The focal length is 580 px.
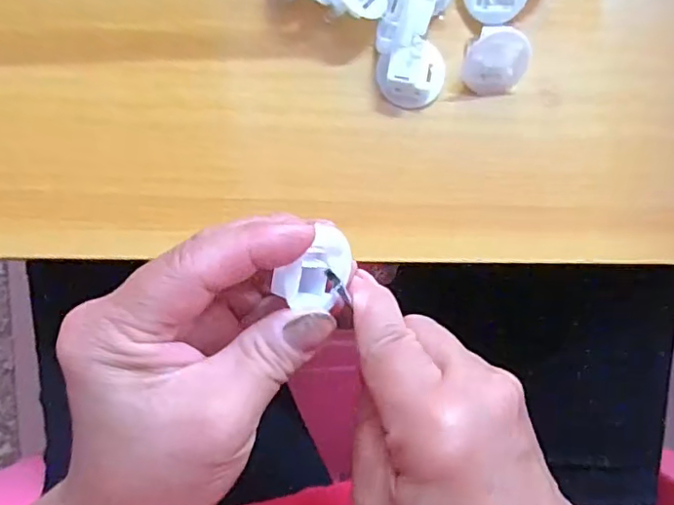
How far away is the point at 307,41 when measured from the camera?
29.4 cm

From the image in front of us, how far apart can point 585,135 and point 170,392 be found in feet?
0.764

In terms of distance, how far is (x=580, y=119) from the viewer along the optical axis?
294mm

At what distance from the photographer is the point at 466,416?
0.171 m

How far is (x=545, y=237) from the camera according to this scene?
0.284 m

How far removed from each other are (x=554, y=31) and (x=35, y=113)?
0.824ft

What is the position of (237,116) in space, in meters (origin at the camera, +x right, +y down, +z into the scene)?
(-0.046, -0.063, 0.286)

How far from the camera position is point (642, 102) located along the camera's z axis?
29.7 centimetres

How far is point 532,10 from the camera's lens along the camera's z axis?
0.993 feet

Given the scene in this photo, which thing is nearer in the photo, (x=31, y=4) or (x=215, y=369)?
(x=215, y=369)

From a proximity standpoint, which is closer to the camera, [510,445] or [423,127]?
[510,445]

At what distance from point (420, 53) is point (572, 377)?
22.4cm

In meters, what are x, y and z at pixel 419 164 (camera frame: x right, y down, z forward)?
(0.041, -0.043, 0.291)

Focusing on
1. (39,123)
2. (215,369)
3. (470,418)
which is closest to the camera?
(470,418)

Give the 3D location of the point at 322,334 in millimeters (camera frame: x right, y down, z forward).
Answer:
(-5, 29, 204)

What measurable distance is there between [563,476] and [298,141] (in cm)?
26.2

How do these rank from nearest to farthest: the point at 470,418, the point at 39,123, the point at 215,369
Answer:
the point at 470,418, the point at 215,369, the point at 39,123

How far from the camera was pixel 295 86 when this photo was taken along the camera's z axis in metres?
0.291

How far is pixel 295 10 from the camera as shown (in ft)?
0.967

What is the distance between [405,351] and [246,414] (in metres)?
0.057

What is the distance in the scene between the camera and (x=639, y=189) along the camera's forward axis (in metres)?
0.291

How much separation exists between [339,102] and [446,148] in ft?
0.186
